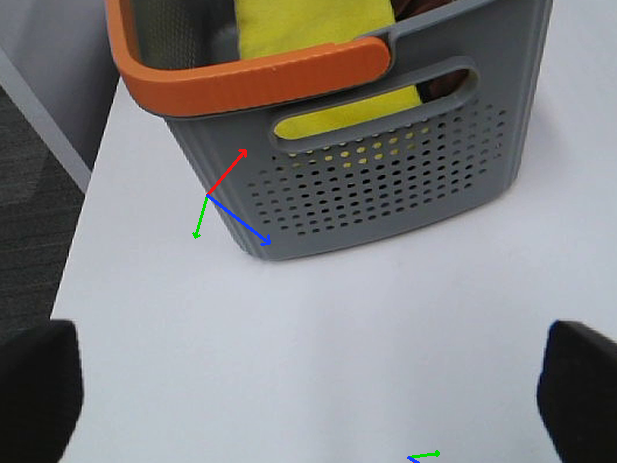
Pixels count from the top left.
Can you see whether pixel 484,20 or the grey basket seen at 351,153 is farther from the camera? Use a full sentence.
Of the two, pixel 484,20 and the grey basket seen at 351,153, the farther is the grey basket seen at 351,153.
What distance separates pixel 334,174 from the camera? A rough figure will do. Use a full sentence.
The depth at pixel 334,174 is 0.36 meters.
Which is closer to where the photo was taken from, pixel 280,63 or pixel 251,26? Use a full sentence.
In the comparison between pixel 280,63 and pixel 251,26, the closer to the camera is pixel 280,63.
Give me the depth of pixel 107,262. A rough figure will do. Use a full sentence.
Measured from the camera, pixel 107,262 is 0.49 meters away.
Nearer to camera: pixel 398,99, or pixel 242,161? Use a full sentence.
Out of pixel 398,99 and pixel 242,161, closest to the camera is pixel 242,161.
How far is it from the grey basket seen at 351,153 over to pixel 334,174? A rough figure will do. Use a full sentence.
In the real scene, the grey basket seen at 351,153 and pixel 334,174 are separated by 0.02 meters, point to point.
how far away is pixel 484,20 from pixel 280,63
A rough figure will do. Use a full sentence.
The direct distance between pixel 280,63 and pixel 484,20 works out to 0.11 meters.
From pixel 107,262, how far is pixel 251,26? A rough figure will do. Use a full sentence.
Pixel 107,262 and pixel 251,26 sit about 0.24 meters from each other.
